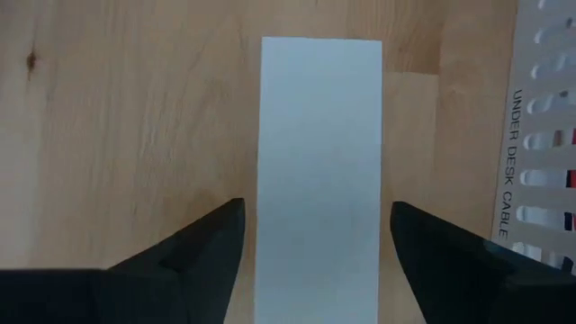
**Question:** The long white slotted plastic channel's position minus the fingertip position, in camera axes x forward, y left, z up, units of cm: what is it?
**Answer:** (0.3, -8.4, 0.1)

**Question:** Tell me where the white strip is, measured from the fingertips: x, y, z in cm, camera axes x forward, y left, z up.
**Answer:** (2.2, -0.3, 4.9)

